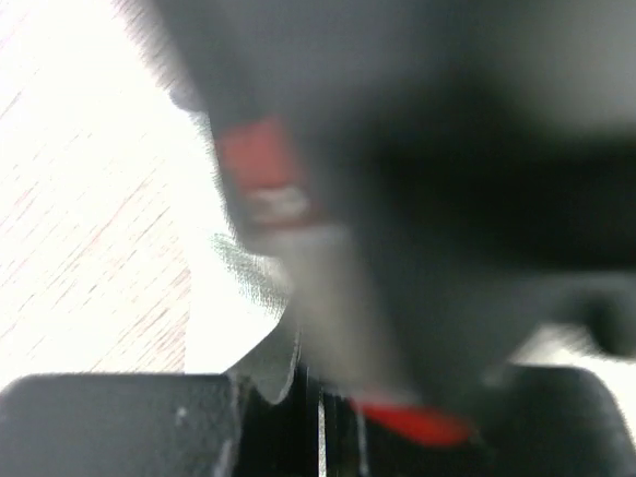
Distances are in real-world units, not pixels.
The vector from the spot at (13,323) to the spot at (59,314) has a length of 26 millimetres.
The 3D distance between the spot at (65,281) and the spot at (138,204) comes to 51 millimetres.
The z-distance from the camera to the spot at (65,281) is 190 millimetres.
From the lens, the spot at (138,204) is about 179 millimetres away.
In the real scene, the spot at (47,73) and the spot at (102,37) are separated by 30 millimetres, point to point.
